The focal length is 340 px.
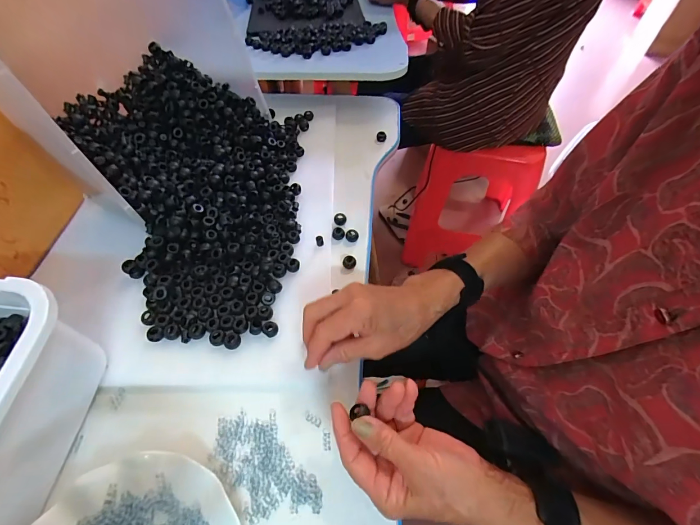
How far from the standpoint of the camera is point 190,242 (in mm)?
437

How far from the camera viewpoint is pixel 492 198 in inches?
54.56

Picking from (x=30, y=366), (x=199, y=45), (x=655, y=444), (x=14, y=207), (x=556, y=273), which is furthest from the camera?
(x=199, y=45)

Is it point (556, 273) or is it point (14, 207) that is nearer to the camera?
point (556, 273)

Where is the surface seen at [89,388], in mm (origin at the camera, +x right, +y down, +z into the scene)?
(-266, 128, 350)

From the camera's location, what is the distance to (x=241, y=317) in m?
0.39

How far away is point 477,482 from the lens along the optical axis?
0.26 meters

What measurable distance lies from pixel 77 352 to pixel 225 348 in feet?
0.45

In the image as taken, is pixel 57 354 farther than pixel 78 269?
No

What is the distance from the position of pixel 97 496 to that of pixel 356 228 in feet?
1.28

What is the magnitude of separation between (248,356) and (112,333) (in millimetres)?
167

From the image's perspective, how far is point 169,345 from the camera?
1.250ft

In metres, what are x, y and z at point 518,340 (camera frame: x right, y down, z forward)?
(0.199, 0.092, 0.405)

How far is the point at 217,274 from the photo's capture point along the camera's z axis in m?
0.42

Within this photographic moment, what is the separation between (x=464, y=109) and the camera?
31.73 inches

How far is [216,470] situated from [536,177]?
3.055 feet

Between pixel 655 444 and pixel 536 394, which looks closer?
pixel 655 444

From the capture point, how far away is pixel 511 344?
0.41 m

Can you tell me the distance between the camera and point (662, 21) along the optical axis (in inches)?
74.77

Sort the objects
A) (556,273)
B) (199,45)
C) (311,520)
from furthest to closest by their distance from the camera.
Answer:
(199,45) → (556,273) → (311,520)

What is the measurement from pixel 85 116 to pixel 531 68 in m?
0.79

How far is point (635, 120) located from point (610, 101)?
7.884 ft

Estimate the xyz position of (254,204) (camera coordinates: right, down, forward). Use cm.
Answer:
(-13.5, -8.2, 48.6)
